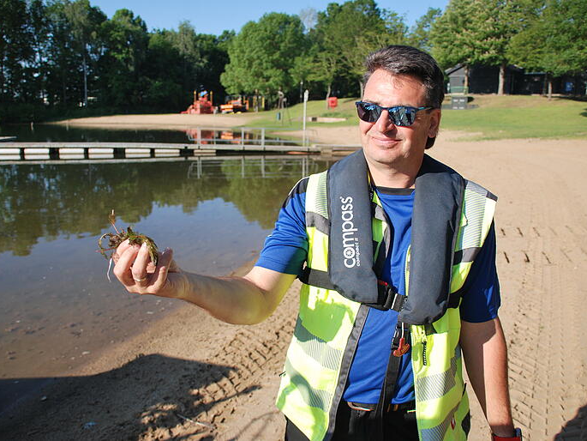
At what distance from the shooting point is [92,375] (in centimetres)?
542

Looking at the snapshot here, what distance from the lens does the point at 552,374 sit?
14.8ft

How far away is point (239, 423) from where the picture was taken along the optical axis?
405 centimetres

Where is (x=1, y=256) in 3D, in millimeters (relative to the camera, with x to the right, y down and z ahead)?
(-5879, 733, 9471)

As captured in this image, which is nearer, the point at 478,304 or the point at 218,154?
the point at 478,304

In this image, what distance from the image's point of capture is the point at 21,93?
64216mm

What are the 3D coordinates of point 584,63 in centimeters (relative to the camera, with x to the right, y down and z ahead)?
(1787, -968, 2900)

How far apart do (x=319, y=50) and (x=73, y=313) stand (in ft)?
232

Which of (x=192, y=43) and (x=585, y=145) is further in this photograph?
(x=192, y=43)

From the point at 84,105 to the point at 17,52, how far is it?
34.3ft

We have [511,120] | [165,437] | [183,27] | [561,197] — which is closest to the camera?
[165,437]

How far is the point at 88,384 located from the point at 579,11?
3315 cm

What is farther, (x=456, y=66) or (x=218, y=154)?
(x=456, y=66)

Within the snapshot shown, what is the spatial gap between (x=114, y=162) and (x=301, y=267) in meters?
23.8

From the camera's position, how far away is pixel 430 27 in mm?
58547

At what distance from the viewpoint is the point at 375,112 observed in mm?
1968

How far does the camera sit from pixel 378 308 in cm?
188

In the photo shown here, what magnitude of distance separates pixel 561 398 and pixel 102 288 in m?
6.73

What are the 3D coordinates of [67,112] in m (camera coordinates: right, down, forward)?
(-31.10, -14.78, 64.72)

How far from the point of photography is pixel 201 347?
5.61 meters

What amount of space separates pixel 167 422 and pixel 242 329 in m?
1.75

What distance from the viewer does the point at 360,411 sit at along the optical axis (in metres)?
1.91

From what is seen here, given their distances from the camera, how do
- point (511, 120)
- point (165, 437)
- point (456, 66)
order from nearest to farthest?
1. point (165, 437)
2. point (511, 120)
3. point (456, 66)
